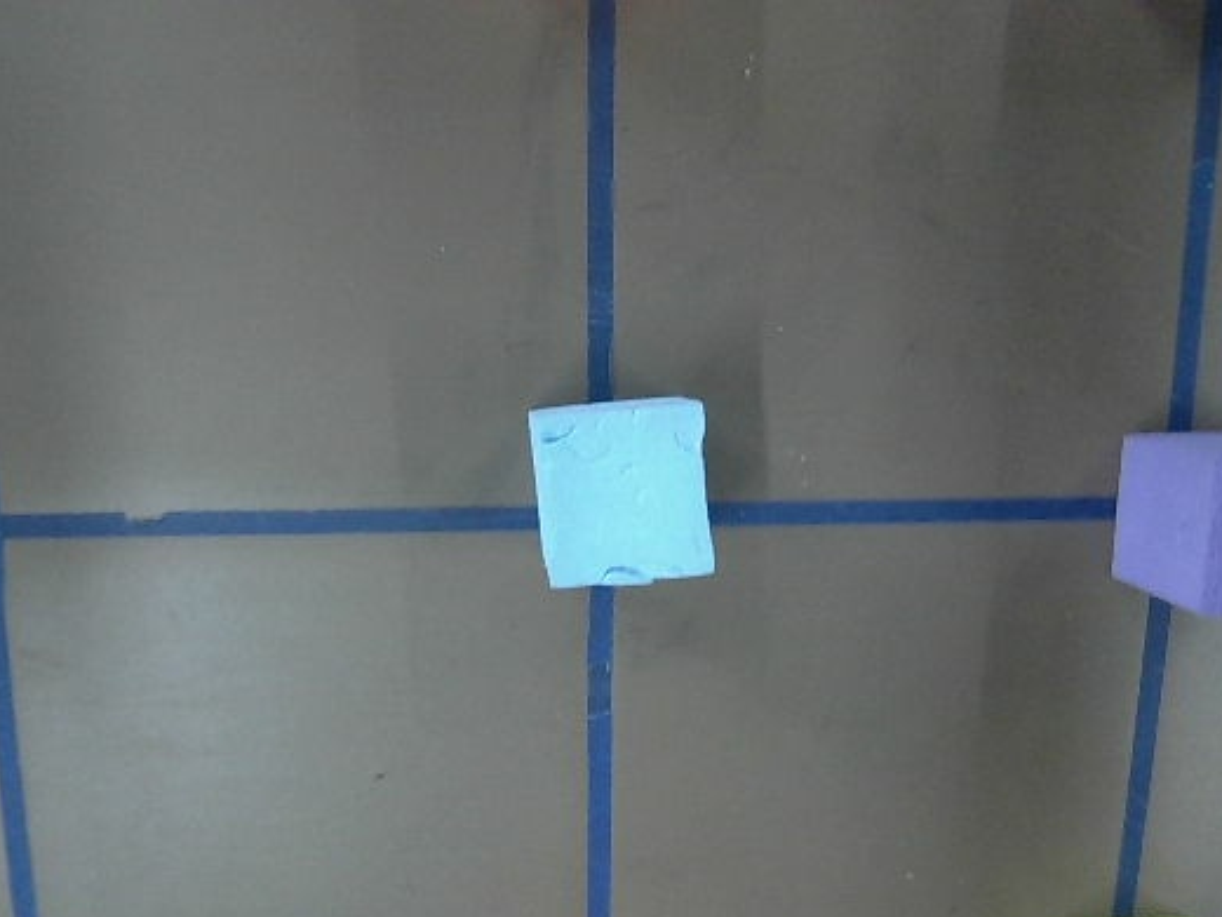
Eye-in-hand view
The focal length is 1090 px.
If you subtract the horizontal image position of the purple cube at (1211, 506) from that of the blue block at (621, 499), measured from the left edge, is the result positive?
no

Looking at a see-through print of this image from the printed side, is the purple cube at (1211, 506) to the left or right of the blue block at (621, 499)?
right

